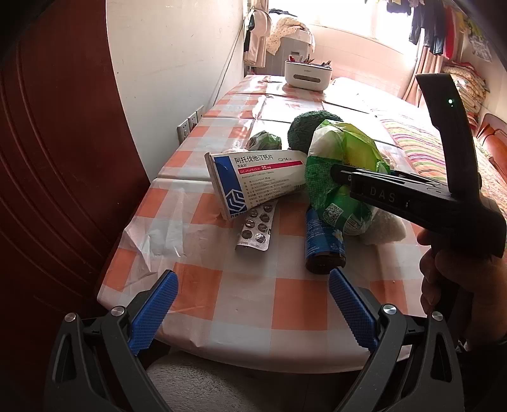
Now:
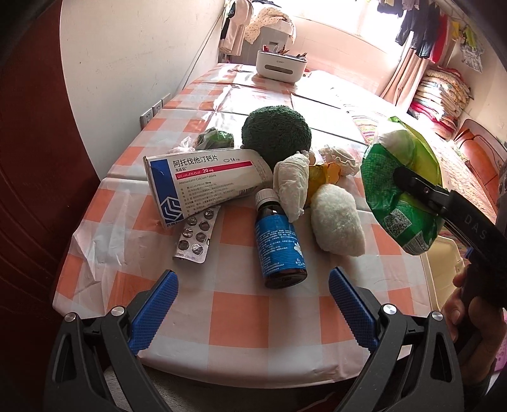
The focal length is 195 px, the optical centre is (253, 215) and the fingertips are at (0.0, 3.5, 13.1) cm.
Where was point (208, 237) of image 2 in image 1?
[269, 228]
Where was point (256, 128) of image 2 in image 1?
[302, 131]
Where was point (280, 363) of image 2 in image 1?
[339, 345]
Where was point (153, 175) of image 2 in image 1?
[217, 169]
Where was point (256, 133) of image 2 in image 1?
[303, 136]
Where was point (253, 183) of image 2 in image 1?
[305, 180]
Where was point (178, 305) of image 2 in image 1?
[240, 291]
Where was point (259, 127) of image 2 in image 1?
[306, 130]
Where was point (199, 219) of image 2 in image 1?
[259, 212]
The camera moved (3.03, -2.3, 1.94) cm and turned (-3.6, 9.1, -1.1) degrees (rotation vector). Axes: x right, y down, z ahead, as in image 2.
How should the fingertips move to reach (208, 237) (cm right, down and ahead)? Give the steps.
Same point in image 1: (269, 228)
Lens distortion: small
With the camera's turn undone = (269, 228) rotated by (3.6, -9.1, 1.1) degrees = (238, 216)
Parallax in x = 238 - 208 = 30 px
Pixels from centre = 238 - 253 = -15 px
Depth = (focal length × move right - pixels from centre × move ahead) / parallax = (195 × 3.03 - (-15) × 1.94) / 30 = (590.85 - (-29.1)) / 30 = 619.95 / 30 = 20.7 cm
Right of the camera = (x - centre x) × depth / focal length = (208 - 253) × 20.7 / 195 = -4.8 cm
Down from the camera = (y - centre y) × depth / focal length = (237 - 215) × 20.7 / 195 = 2.3 cm
From the fingertips = (right, down, depth) - fingertips = (-4.8, 2.3, 20.7) - (0.0, 3.5, 13.1) = (-4.8, -1.2, 7.6) cm
If I closed now, would that point be between the fingertips? no
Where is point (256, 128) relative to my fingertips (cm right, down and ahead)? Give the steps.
Same point in image 1: (302, 131)
Lens distortion: too large to triangulate
Depth by eye ≈ 24.9 cm
Right of the camera ≈ 0.4 cm
Down from the camera ≈ -11.9 cm
From the fingertips = (right, down, depth) - fingertips = (0.4, -11.9, 24.9) - (0.0, 3.5, 13.1) = (0.4, -15.4, 11.8) cm
If I closed now, would that point be between the fingertips? no
